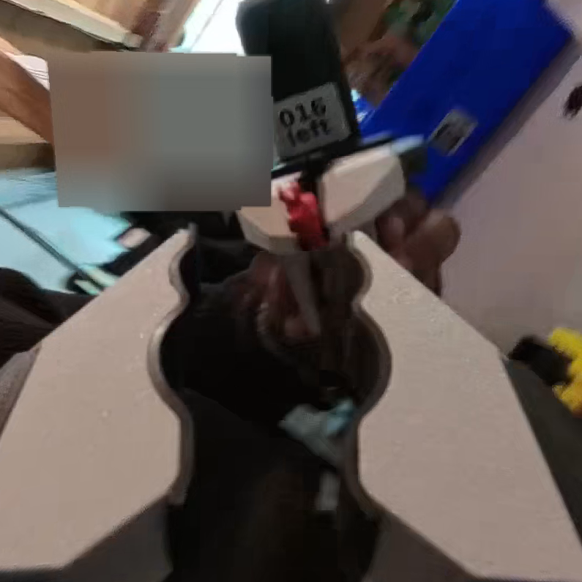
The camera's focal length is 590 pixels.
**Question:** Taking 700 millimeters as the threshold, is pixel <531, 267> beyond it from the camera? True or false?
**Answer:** false

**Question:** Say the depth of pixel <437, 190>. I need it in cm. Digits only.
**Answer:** 60.8

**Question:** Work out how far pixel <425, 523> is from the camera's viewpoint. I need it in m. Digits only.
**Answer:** 0.069

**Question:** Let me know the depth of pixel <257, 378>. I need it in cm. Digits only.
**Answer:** 42.4

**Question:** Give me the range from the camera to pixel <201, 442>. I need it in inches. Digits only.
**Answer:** 13.8

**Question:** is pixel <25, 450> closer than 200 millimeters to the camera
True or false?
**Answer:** true

